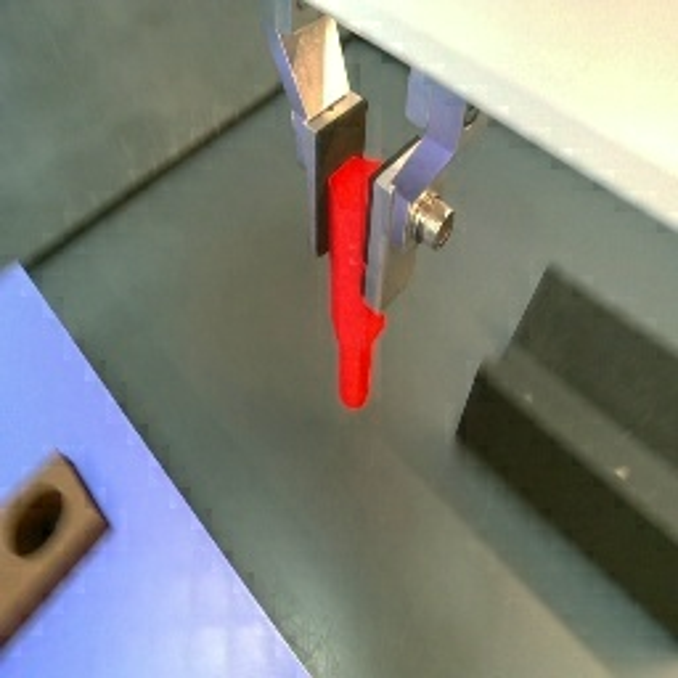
**Find the distance between the point at column 509, row 157 and the camera.
[A] 1049 mm
[B] 340 mm
[C] 597 mm**
[B] 340 mm

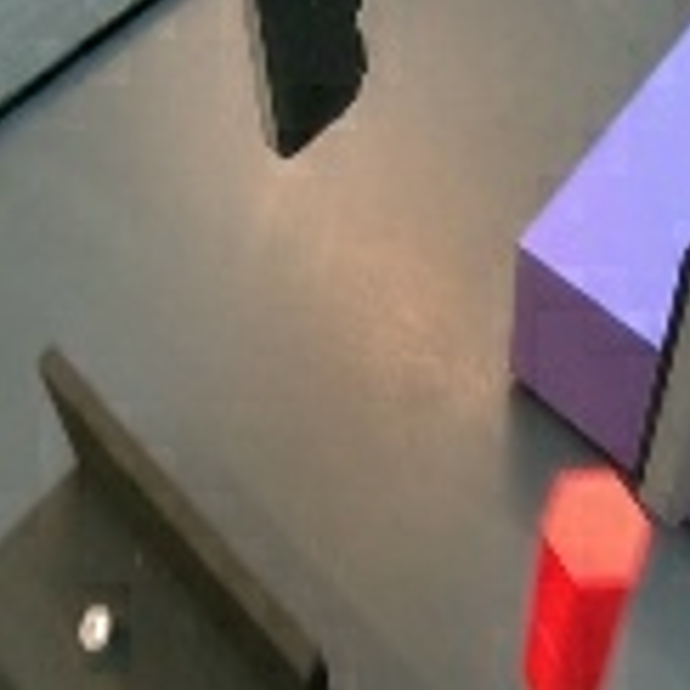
**Find the distance between the point at column 353, row 183 and the camera.
[A] 378 mm
[B] 644 mm**
[A] 378 mm

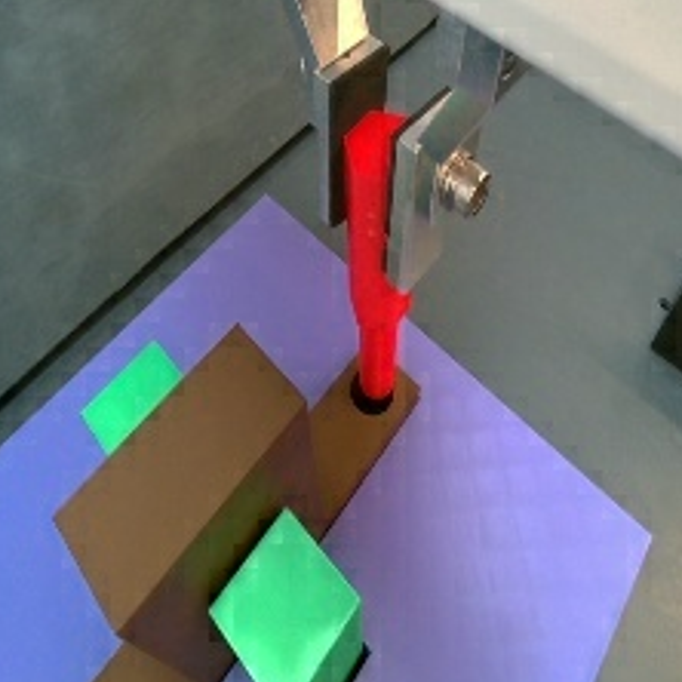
**Find the distance between the point at column 357, row 367 and the camera.
[A] 151 mm
[B] 218 mm**
[B] 218 mm

